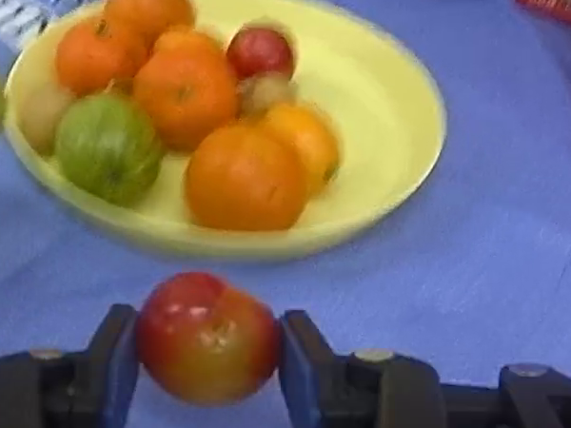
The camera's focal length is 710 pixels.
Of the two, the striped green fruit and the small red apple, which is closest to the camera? small red apple
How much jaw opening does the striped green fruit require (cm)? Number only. 4.0
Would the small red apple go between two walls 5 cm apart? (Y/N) Y
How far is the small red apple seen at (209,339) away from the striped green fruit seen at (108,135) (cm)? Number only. 12.9
